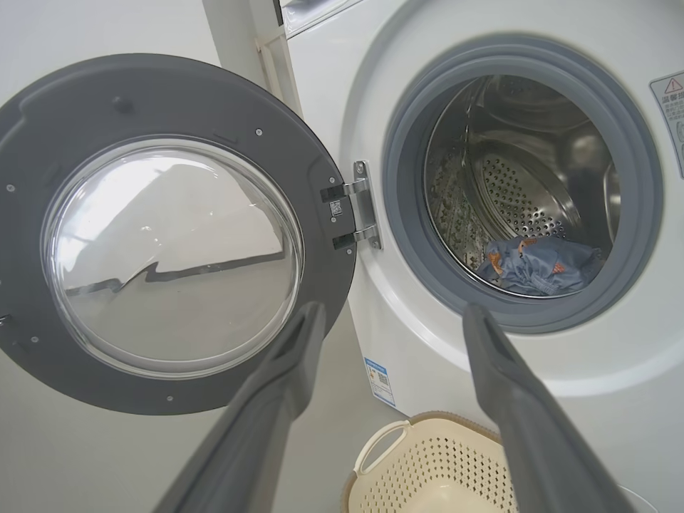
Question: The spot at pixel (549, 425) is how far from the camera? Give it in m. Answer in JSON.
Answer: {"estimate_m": 0.06}

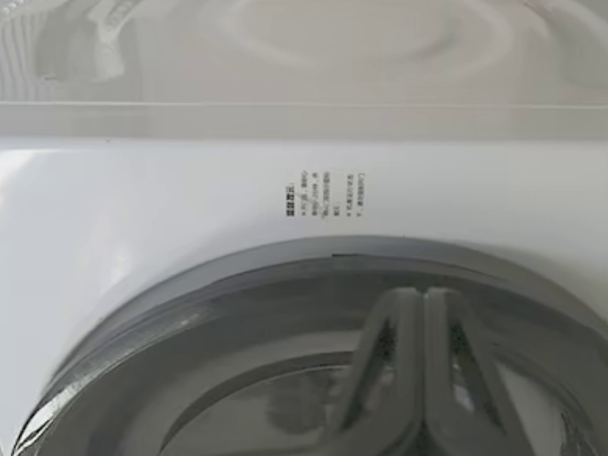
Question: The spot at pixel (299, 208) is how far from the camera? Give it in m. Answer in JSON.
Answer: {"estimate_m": 0.46}

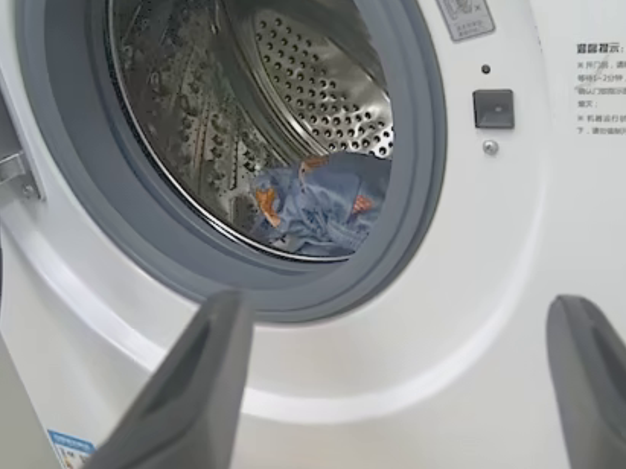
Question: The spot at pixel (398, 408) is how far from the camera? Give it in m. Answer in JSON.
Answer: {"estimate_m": 0.52}

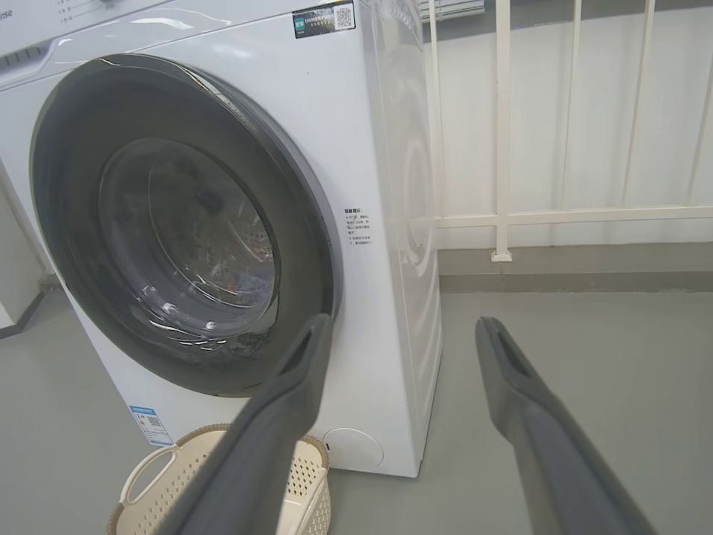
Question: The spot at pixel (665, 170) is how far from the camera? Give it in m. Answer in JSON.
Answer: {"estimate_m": 1.16}

